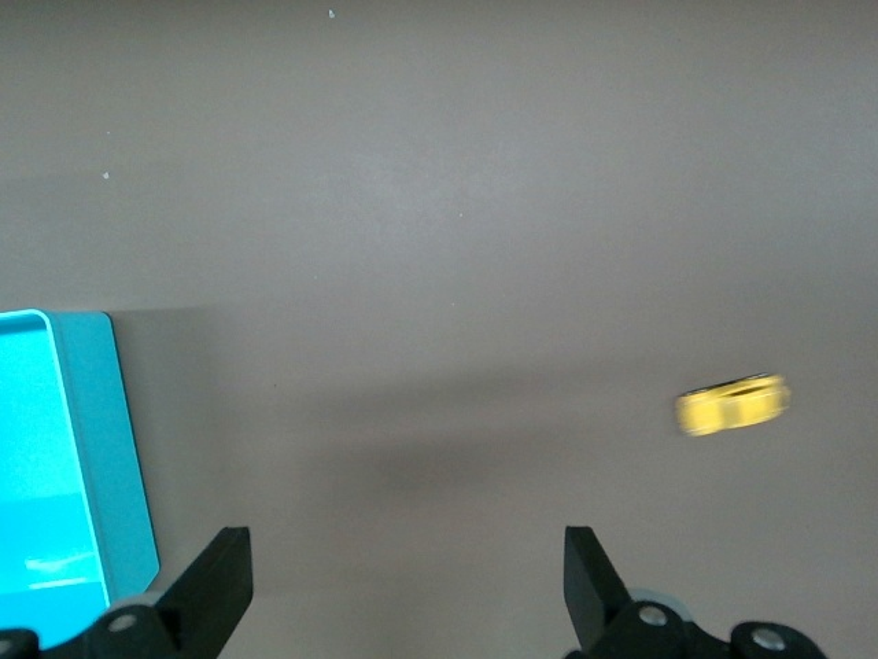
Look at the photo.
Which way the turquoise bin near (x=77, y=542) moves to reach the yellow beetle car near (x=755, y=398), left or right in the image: right.
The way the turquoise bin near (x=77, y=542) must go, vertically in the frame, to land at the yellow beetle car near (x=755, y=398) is up.
